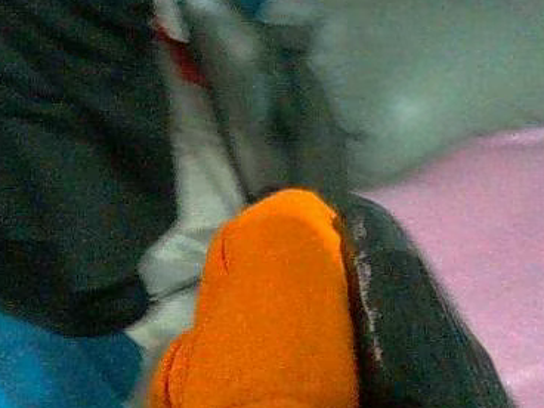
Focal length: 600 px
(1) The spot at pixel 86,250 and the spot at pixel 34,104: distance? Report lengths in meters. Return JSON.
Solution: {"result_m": 0.110}
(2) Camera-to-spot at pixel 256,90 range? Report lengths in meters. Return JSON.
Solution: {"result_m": 1.015}
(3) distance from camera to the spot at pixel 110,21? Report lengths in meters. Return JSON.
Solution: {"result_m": 0.495}
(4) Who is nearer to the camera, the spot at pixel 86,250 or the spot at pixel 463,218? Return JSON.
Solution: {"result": "spot at pixel 86,250"}
